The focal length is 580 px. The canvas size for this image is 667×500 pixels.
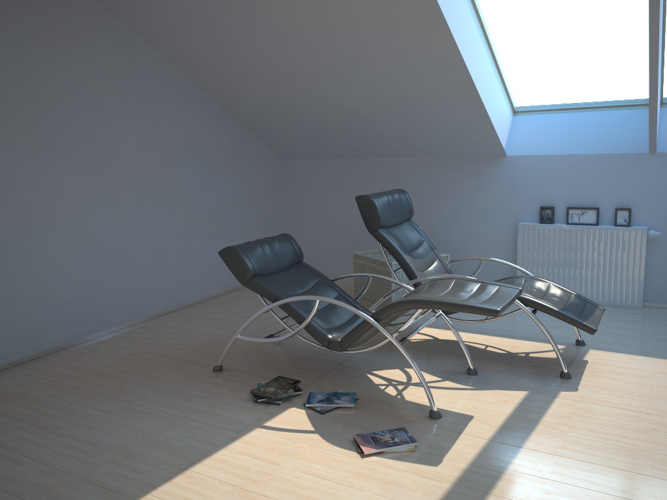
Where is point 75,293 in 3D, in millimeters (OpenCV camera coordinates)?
(-2235, 376, 5011)

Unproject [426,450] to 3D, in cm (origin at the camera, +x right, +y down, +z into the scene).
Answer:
(50, 108, 311)

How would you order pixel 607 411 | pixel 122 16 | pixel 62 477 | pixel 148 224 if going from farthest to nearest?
1. pixel 148 224
2. pixel 122 16
3. pixel 607 411
4. pixel 62 477

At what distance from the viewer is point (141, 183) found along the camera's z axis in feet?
18.3

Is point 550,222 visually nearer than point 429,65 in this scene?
No

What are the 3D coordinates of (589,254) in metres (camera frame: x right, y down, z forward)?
(2.56, 0.04, 5.77)

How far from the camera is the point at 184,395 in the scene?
3917 millimetres

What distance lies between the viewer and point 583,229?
576 cm

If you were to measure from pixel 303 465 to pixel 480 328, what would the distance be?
2.66m

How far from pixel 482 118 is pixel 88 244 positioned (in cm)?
381

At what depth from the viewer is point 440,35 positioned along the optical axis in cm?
448

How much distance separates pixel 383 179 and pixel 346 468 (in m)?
4.43

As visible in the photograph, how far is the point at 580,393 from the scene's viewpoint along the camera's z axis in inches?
148

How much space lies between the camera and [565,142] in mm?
5898

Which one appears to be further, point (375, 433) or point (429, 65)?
point (429, 65)

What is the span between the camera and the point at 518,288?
12.3 feet

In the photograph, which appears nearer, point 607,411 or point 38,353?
point 607,411

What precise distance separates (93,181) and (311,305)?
2384mm

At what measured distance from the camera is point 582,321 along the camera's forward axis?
4.00 metres

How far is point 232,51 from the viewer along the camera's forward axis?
5313mm

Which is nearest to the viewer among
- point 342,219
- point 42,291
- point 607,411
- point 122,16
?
point 607,411

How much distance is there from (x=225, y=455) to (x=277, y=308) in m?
2.93

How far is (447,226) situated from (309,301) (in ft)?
9.44
